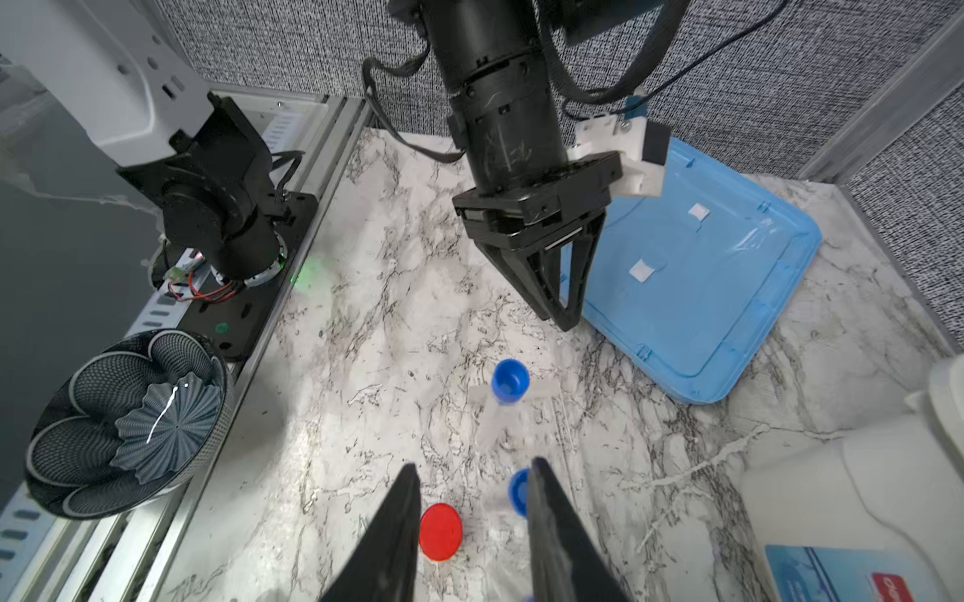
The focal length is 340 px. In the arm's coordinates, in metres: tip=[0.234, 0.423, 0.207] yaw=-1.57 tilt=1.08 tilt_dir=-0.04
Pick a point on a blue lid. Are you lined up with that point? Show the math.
Blue lid: pixel (510, 377)
Going straight down, the gripper lands at: (444, 515)
Error right in the picture ≈ 0.023 m
Error up in the picture ≈ 0.041 m
Picture right, in the arm's axes = (cos(yaw), sin(yaw)) = (cos(-1.57), sin(-1.57)) = (0.001, -1.000)
Picture up, in the arm's axes = (-sin(yaw), cos(yaw)) = (1.000, 0.001)
Move = error right × picture right + error up × picture up = 0.023 × (0.001, -1.000) + 0.041 × (1.000, 0.001) = (0.041, -0.023) m
New position = tip + move = (0.234, 0.423) + (0.041, -0.023) = (0.275, 0.400) m
Length of the move = √(0.041² + (-0.023)²) = 0.047 m
Lined up (within 0.02 m)? 0.047 ≥ 0.02, so no
